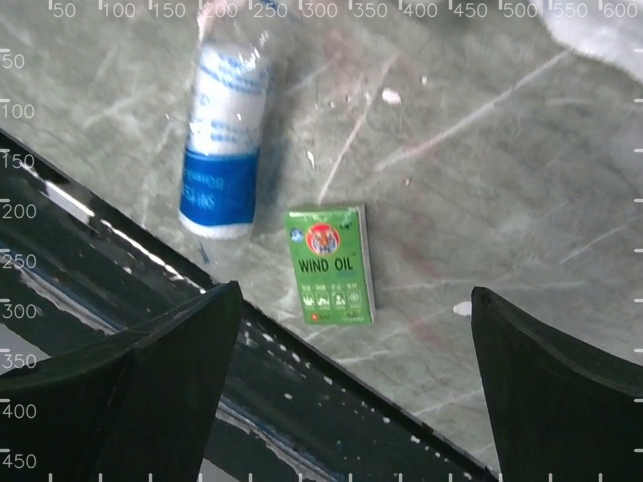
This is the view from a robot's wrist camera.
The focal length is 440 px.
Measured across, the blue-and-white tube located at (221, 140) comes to 0.03 m.
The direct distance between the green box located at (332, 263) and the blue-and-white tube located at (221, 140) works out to 0.07 m.
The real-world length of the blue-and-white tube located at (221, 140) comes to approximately 0.08 m.
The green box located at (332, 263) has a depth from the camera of 0.20 m.
